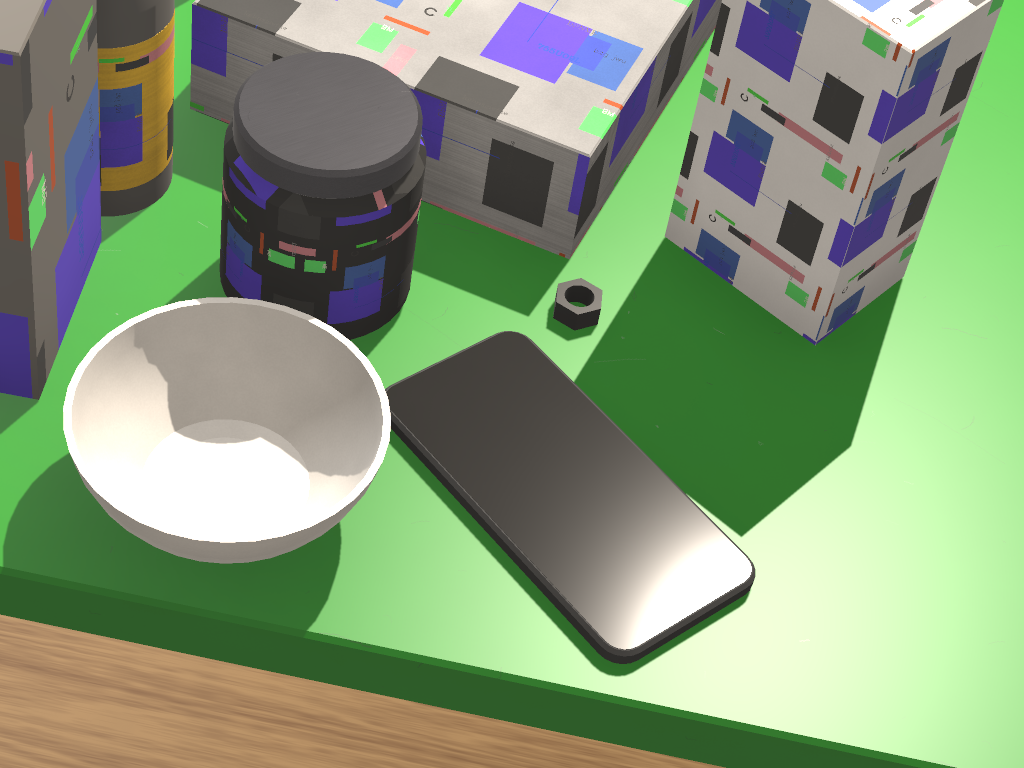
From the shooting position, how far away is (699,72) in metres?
1.051

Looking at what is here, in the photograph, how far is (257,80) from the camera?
85.8cm

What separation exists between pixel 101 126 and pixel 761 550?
0.321 meters

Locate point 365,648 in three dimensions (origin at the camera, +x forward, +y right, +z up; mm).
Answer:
(802, -54, -98)

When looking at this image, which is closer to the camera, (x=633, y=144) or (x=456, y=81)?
(x=456, y=81)

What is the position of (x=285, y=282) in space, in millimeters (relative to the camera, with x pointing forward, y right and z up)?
(868, -91, 41)

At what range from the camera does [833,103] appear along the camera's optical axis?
0.857m

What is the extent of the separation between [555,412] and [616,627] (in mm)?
107

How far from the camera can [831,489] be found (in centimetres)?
88.1

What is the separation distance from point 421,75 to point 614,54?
89 millimetres

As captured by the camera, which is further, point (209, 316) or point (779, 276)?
point (779, 276)

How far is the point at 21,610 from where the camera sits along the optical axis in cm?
82.0

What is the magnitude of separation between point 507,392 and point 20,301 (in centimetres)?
19.8

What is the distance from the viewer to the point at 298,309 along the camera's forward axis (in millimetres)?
878

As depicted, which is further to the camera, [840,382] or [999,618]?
[840,382]

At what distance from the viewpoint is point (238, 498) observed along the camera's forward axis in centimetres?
83.5

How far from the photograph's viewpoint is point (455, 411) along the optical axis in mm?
873

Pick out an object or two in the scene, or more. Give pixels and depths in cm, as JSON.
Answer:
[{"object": "phone", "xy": [568, 496], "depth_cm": 85.1}, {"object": "bowl", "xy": [226, 427], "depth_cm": 85.8}]
